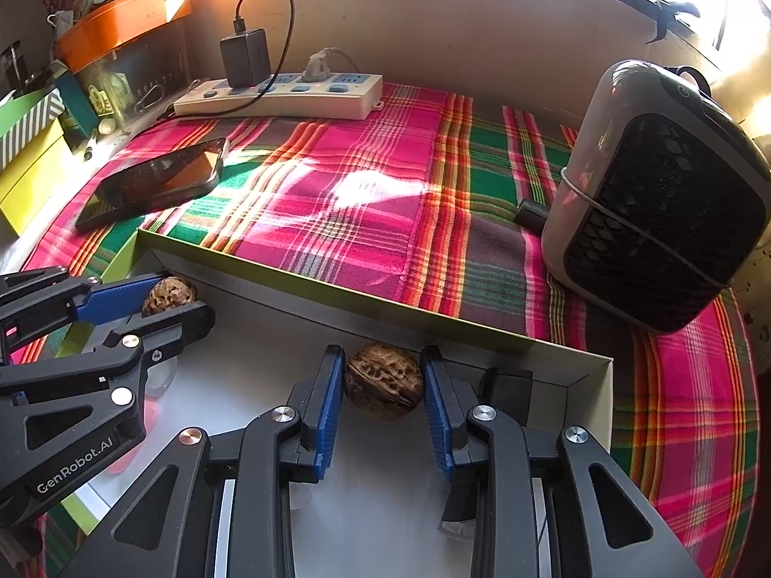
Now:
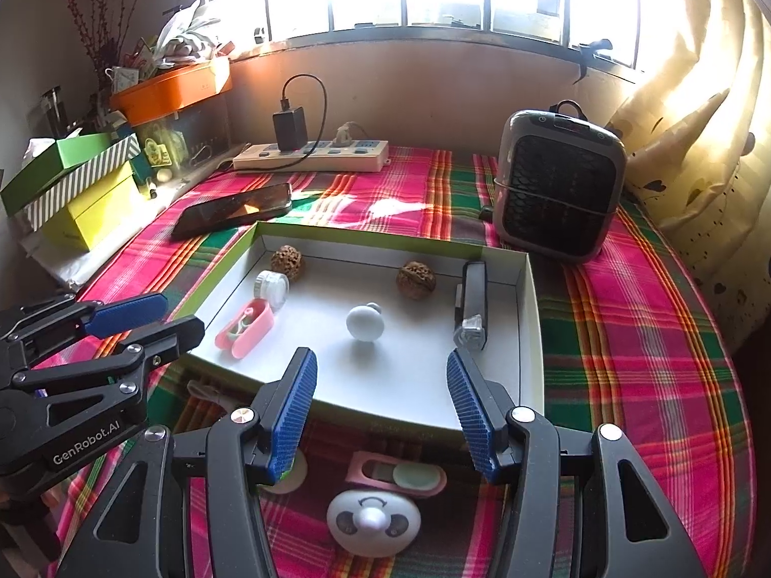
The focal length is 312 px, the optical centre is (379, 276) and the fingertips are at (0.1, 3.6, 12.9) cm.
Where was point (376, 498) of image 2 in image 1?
out of view
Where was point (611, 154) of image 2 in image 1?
[762, 193]
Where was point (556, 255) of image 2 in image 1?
[632, 322]
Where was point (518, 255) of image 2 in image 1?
[592, 357]
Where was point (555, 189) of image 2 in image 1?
[668, 225]
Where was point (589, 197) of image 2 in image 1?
[711, 252]
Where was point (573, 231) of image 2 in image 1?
[667, 295]
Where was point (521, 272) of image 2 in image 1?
[590, 378]
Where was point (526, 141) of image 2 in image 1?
[649, 125]
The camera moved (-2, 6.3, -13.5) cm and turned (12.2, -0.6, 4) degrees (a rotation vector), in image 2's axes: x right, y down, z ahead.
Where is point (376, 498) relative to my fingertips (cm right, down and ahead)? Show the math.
Match in image 1: out of view, so can't triangulate
Estimated depth: about 11.9 cm
Right of the camera: about -0.1 cm
Down from the camera: about 10.4 cm
From the fingertips = (right, down, depth) - fingertips = (-0.1, 10.4, 11.9) - (0.1, 3.6, 12.9) = (-0.2, 6.8, -1.0) cm
Between the fingers? no
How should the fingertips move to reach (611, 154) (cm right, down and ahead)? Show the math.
Match in image 1: (762, 193)
Lens distortion: too large to triangulate
Estimated depth: about 18.5 cm
Right of the camera: about 18.7 cm
Down from the camera: about -9.9 cm
From the fingertips = (right, down, depth) - fingertips = (18.7, -9.9, 18.5) - (0.1, 3.6, 12.9) = (18.6, -13.5, 5.6) cm
Between the fingers? no
